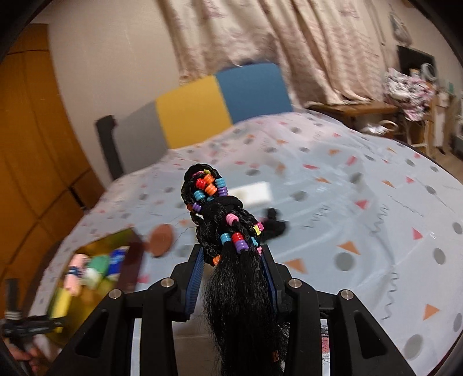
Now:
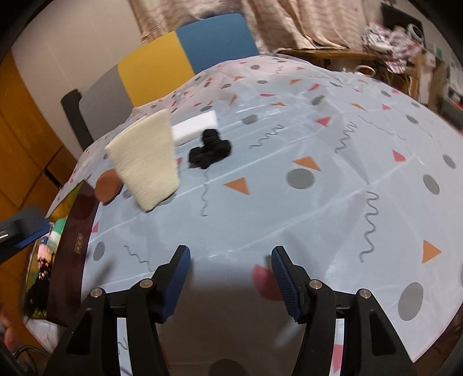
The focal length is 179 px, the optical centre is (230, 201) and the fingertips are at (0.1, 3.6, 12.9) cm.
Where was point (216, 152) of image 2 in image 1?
[276, 231]
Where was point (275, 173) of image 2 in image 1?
[325, 255]
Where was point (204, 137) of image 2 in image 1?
[268, 219]
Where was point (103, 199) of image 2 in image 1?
[154, 253]
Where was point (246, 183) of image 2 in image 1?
[303, 263]
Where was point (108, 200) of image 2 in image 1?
[159, 255]
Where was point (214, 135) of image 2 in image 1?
[274, 216]
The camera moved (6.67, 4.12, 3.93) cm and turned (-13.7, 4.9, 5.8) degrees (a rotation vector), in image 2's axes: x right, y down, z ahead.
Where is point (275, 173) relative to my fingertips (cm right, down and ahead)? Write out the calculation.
Match in image 1: (325, 255)
Lens distortion: too large to triangulate
Estimated depth ≈ 19.6 cm
Right of the camera ≈ 5.1 cm
Down from the camera ≈ -3.2 cm
Offset = (right, down, depth) - fingertips = (5.1, -3.2, 19.6) - (0.1, 3.6, 12.9) = (5.0, -6.8, 6.7) cm
Between the fingers? no
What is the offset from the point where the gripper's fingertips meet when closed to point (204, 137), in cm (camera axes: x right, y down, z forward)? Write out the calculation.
Match in image 1: (268, 219)
Lens distortion: small
Corrected for the turn = (268, 219) rotated by (13.7, -4.9, -5.8) degrees = (252, 173)
Parallax in x = 252 - 204 = 48 px
Pixels from centre = 252 - 230 = 22 px
Depth = (focal length × move right - pixels from centre × move ahead) / parallax = (179 × 6.67 - 22 × 3.93) / 48 = (1193.93 - 86.46) / 48 = 1107.47 / 48 = 23.1 cm
Right of the camera ≈ -3.5 cm
Down from the camera ≈ -8.8 cm
Offset = (right, down, depth) - fingertips = (-3.5, -8.8, 23.1) - (0.1, 3.6, 12.9) = (-3.6, -12.4, 10.2) cm
Between the fingers? no
